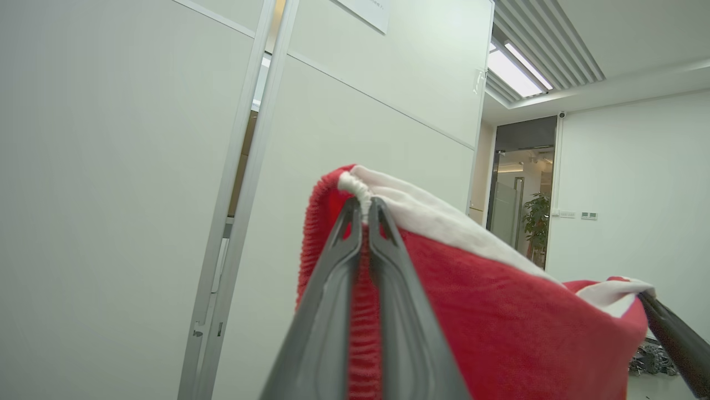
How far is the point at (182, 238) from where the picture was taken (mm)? ~626 millimetres.
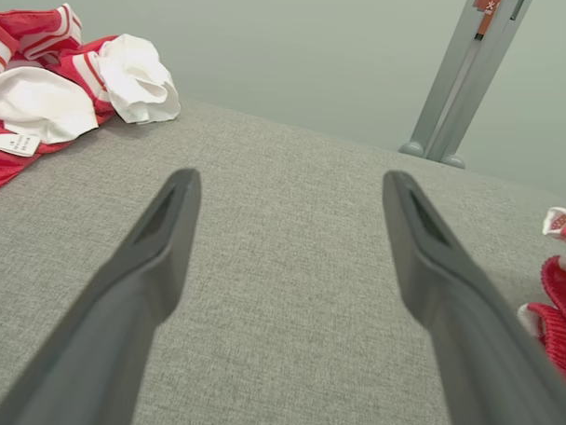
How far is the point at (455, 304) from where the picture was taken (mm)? ~74 millimetres.
